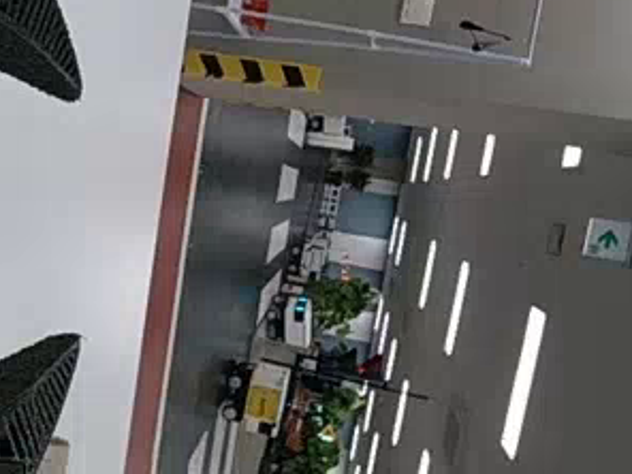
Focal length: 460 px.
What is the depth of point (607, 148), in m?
2.354
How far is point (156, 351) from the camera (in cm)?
307.8
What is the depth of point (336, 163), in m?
13.151
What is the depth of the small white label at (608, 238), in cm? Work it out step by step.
Physical size ≈ 23.5 cm
Opposite edges: (605, 260), (611, 220)
Size in pixels = √((611 - 605)² + (260 - 220)²) = 40 px
Depth = focal length × physical size / size in pixels = 460 × 23.5 / 40 = 270.2 cm
